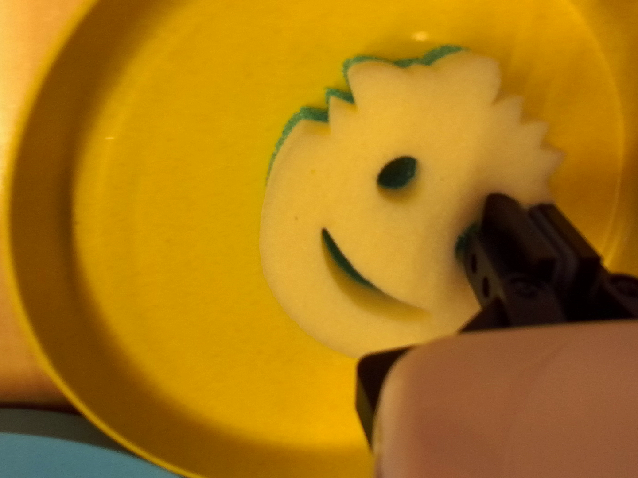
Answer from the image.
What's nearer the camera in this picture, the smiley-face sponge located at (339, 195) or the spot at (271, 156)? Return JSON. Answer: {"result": "smiley-face sponge located at (339, 195)"}
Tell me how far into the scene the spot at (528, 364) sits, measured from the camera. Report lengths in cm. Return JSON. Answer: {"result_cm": 7.2}
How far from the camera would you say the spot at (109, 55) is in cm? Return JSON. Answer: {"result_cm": 14.5}
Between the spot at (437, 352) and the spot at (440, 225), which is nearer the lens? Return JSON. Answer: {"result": "spot at (437, 352)"}
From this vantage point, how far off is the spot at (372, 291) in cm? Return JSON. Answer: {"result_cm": 16.8}
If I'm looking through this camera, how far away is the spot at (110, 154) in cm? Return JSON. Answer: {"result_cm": 16.4}
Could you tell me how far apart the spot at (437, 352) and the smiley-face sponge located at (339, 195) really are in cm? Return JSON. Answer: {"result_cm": 8.0}
